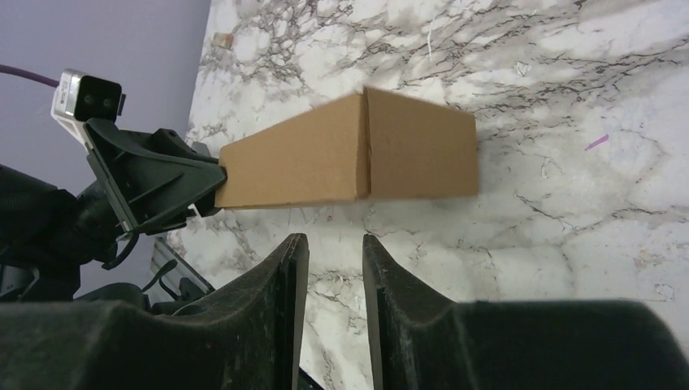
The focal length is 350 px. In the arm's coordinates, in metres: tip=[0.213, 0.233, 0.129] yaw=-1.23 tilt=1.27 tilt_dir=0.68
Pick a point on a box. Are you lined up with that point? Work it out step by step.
Box: pixel (381, 145)
Spot straight below the gripper: (471, 255)
Gap right in the picture ≈ 0.014 m (measured parallel to the ground, though from here the point appears left of the landing spot)
Gap up in the picture ≈ 0.044 m
Picture right, in the arm's axes = (cos(yaw), sin(yaw)) = (cos(-1.23), sin(-1.23)) = (0.334, -0.942)
Picture up, in the arm's axes = (-sin(yaw), cos(yaw)) = (0.942, 0.334)
Move = gap right · picture right + gap up · picture up = 0.014 · (0.334, -0.942) + 0.044 · (0.942, 0.334) = (0.046, 0.002) m
Target = tip + move = (0.213, 0.233) + (0.046, 0.002) = (0.259, 0.235) m
Length of the move = √(0.046² + 0.002²) = 0.046 m
Lined up (within 0.02 m)? 0.046 ≥ 0.02, so no
